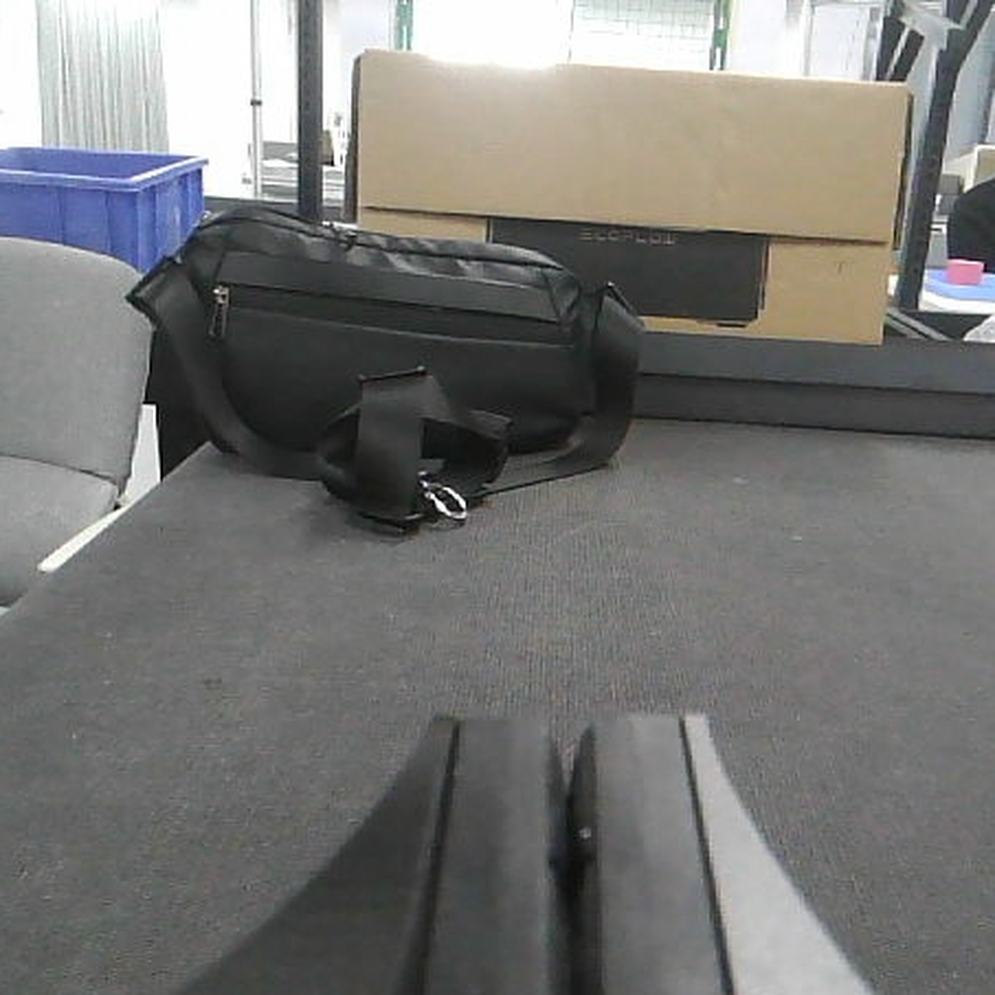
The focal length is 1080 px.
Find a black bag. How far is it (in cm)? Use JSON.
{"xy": [394, 389], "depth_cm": 65.9}
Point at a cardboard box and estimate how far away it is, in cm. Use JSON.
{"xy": [736, 198], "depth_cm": 89.0}
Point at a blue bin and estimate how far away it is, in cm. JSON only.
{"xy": [130, 207], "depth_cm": 142.3}
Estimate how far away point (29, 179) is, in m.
1.395
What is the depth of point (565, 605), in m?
0.549
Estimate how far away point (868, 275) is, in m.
0.910
